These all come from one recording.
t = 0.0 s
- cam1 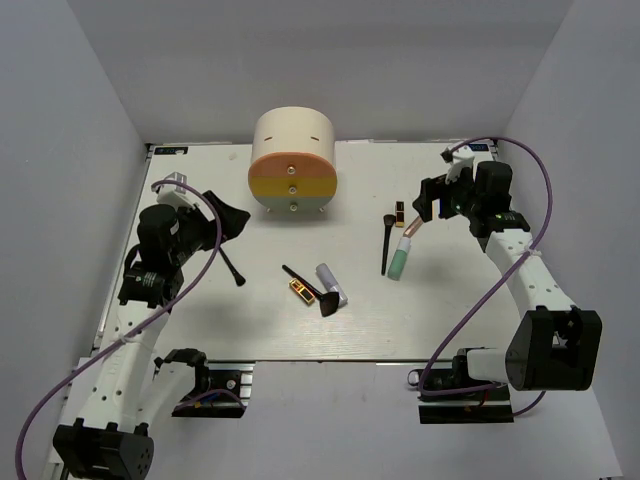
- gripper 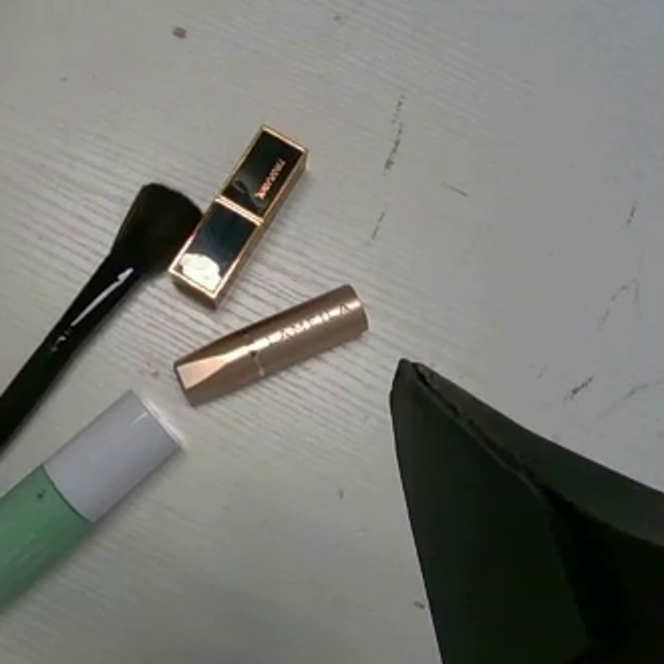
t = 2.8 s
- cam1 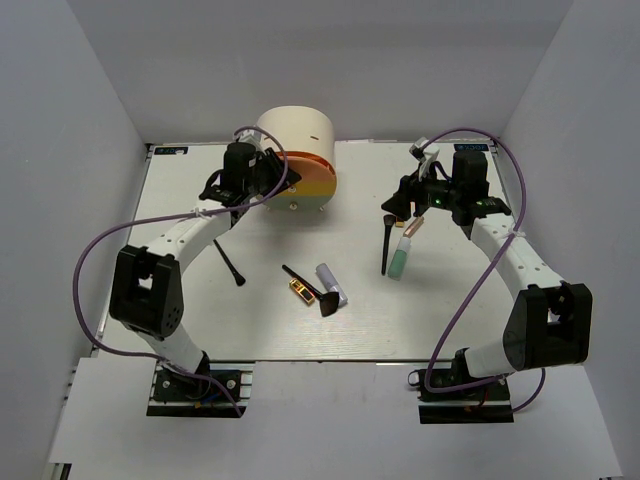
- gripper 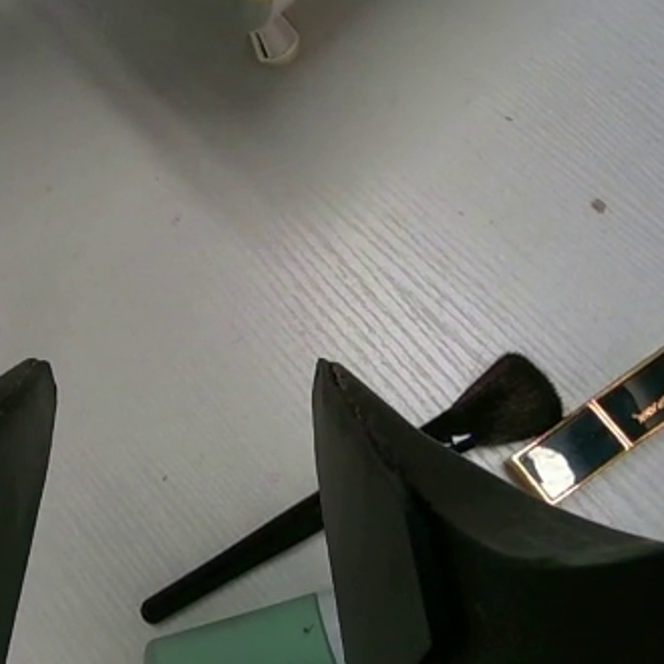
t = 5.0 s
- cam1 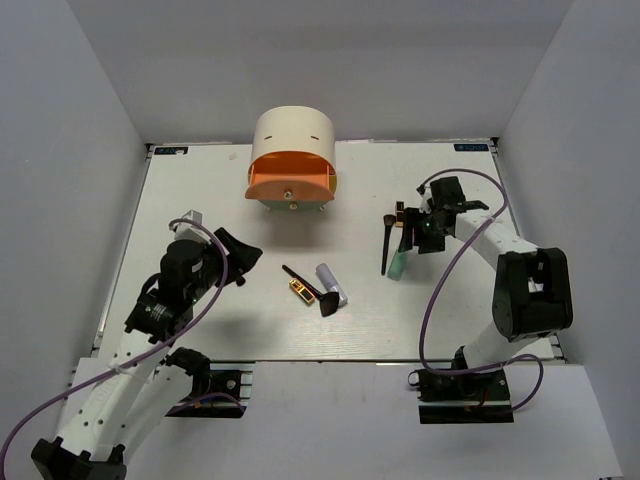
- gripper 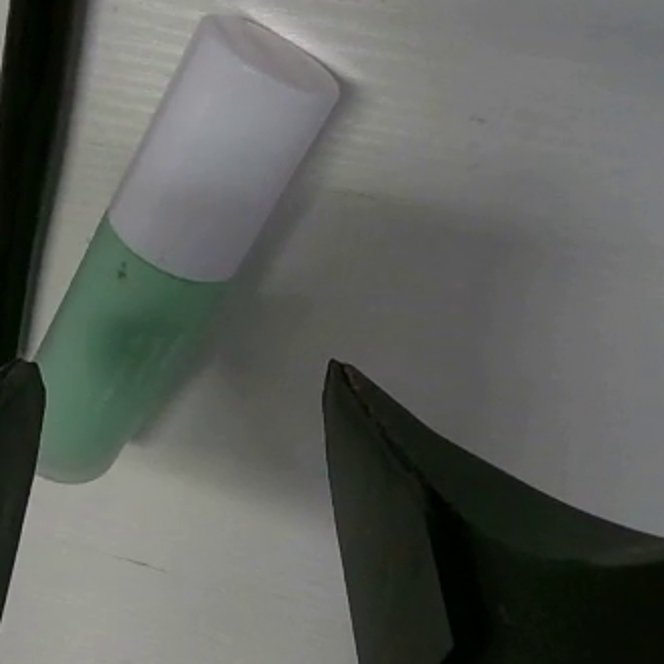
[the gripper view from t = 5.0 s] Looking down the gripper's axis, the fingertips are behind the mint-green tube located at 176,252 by 2.6 cm.
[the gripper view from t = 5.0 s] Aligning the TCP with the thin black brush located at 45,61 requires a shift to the left.
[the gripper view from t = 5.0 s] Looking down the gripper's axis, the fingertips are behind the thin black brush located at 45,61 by 6.3 cm.
